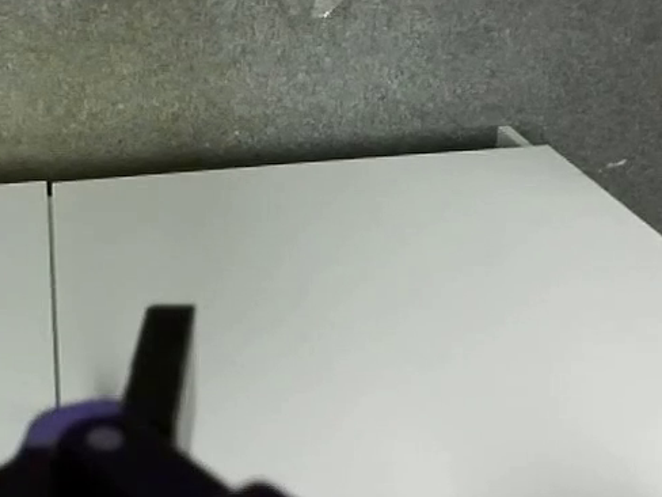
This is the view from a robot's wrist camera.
How far would I have to move to get from the surface at column 334, row 394 to the surface at column 22, row 247 in a straight line (inches)? Roughly is fine.

15 inches

How far would I have to move to get from the surface at column 295, row 341 to the surface at column 140, row 83 in a straight line (inches)? Roughly is fine.

19 inches

How far would I have to move to get from the surface at column 205, row 224 to the surface at column 299, row 412 in a straight line (inches)? Roughly is fine.

13 inches

Between the surface at column 299, row 412 and the surface at column 22, row 247, which is at greater depth?

The surface at column 22, row 247

What distance is the surface at column 295, row 341 from the camera at (inches)? Roughly is fine.

34 inches

Can you tell how far the surface at column 240, row 173 is from the camera (inches)? Roughly is fine.

47 inches

Now determine: the surface at column 140, row 83 or the surface at column 334, row 394, which is farther from the camera?

The surface at column 140, row 83

